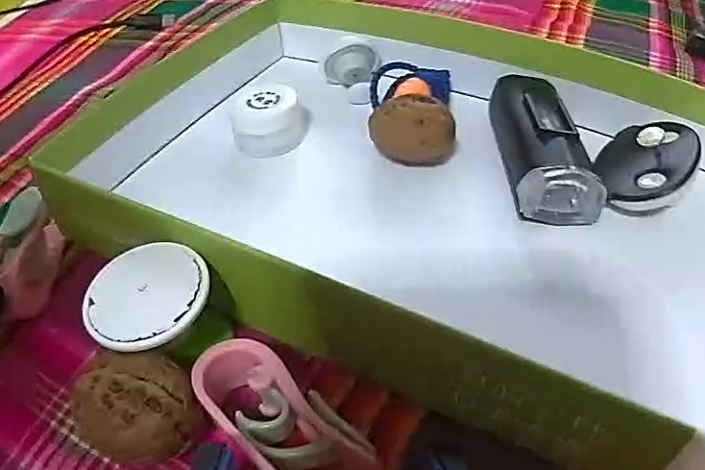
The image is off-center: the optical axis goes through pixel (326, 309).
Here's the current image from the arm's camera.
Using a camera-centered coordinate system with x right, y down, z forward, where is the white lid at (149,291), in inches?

(-1.7, -0.2, 5.6)

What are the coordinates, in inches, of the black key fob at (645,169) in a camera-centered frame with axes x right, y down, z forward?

(4.2, -1.8, 6.7)

